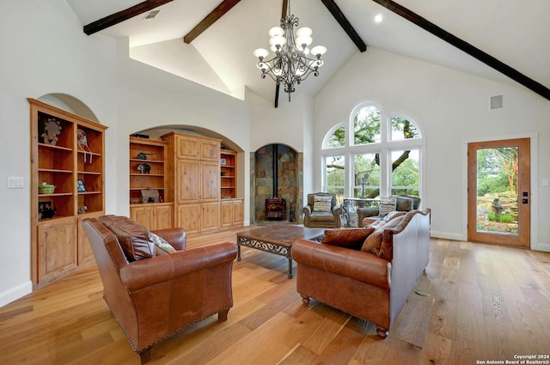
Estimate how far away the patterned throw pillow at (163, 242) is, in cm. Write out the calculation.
Edge pixels: (151, 232), (175, 252)
Actual size ≈ 26.0 cm
Size in the image = √((175 - 151)² + (252 - 232)²) = 31 px
Focal length ≈ 230 px
Distance from the camera = focal length × actual size / size in the image = 230 × 26.0 / 31 = 192.9 cm
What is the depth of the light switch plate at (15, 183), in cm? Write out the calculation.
Edge pixels: (7, 182), (24, 182)
Actual size ≈ 18.1 cm
Size in the image = 24 - 7 = 17 px
Distance from the camera = focal length × actual size / size in the image = 230 × 18.1 / 17 = 244.9 cm
